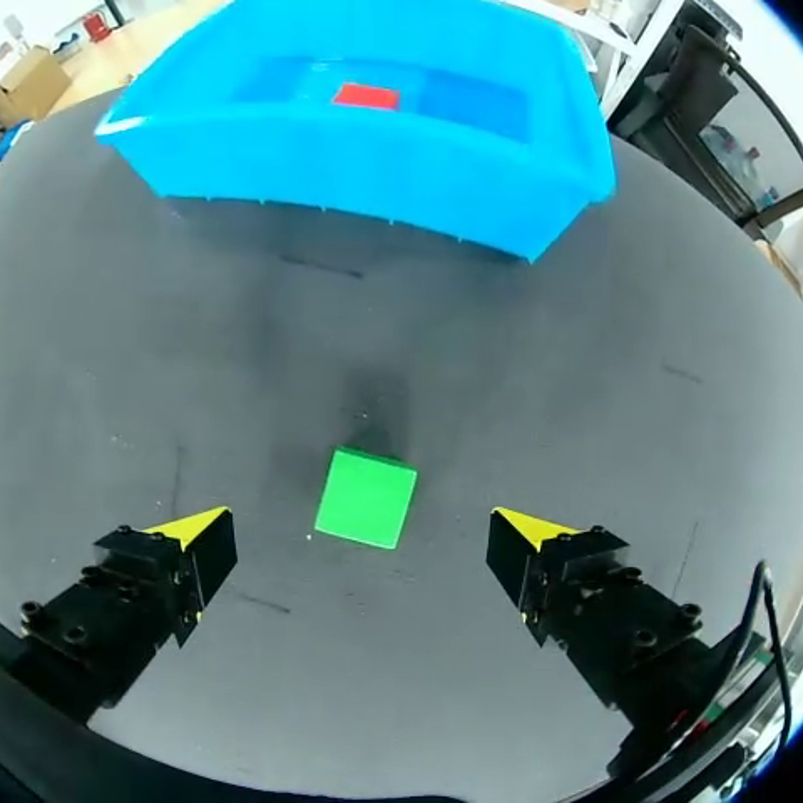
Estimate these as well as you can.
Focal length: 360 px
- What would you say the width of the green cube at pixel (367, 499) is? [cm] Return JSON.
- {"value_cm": 2.9}
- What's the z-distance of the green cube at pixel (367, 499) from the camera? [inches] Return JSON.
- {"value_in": 4.5}
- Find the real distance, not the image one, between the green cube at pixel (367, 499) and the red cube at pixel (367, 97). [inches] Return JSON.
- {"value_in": 7.1}
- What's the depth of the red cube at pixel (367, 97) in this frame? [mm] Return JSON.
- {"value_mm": 130}
